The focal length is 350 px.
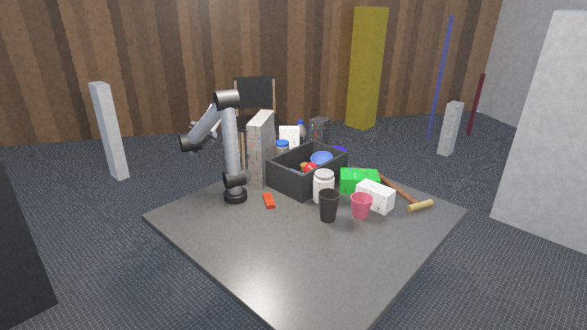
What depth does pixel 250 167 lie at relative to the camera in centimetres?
141.0

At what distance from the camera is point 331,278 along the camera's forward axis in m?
1.008

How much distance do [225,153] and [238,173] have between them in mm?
90

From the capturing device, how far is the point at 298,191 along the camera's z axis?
134.4 cm

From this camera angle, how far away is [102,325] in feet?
6.234

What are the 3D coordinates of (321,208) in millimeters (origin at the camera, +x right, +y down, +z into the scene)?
(98, 153, 1223)

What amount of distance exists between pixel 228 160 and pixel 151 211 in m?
0.337

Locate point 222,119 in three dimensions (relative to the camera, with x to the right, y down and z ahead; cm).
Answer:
(-24.9, -16.0, 123.0)

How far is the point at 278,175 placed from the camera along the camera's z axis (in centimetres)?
139.3

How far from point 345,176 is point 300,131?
1.231ft

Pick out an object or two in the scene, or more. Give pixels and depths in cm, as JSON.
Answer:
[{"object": "cup", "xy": [328, 205], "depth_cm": 119.7}, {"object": "bowl", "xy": [321, 157], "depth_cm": 153.0}, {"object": "box", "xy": [378, 195], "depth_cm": 127.5}, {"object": "jar", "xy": [322, 181], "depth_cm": 129.5}]

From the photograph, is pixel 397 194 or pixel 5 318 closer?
pixel 397 194

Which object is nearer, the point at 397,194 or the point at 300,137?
the point at 397,194

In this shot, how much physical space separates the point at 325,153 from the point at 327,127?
16.1 cm

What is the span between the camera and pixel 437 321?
193.0 cm

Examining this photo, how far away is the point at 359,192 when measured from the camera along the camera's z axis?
50.83 inches

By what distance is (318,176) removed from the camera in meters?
1.297

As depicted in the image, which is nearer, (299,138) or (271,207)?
(271,207)
